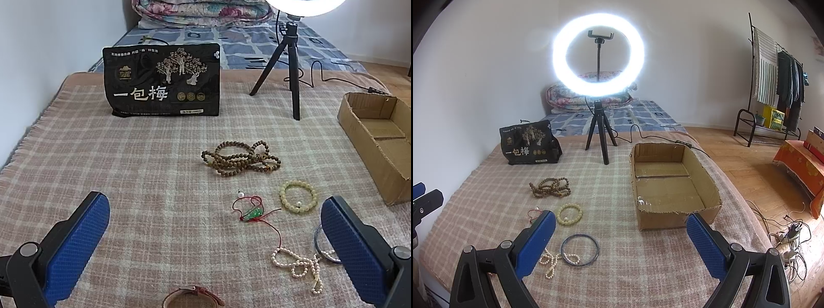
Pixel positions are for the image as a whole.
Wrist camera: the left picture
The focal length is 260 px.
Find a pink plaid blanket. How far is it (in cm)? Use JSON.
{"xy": [149, 177], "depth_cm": 38.3}
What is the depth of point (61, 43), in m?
0.617
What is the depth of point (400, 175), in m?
0.291
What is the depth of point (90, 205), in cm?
9.0
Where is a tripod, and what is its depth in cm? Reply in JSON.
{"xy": [296, 68], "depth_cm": 52.0}
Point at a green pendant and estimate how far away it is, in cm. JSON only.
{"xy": [254, 213], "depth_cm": 32.8}
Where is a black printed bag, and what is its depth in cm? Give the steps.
Location: (161, 84)
Edges: (161, 45), (162, 115)
Span in the image = √((162 - 161)² + (115 - 45)²) = 70 px
True span ≈ 14.1 cm
Depth = focal length · true span / span in the image = 260 · 14.1 / 70 = 52.4 cm
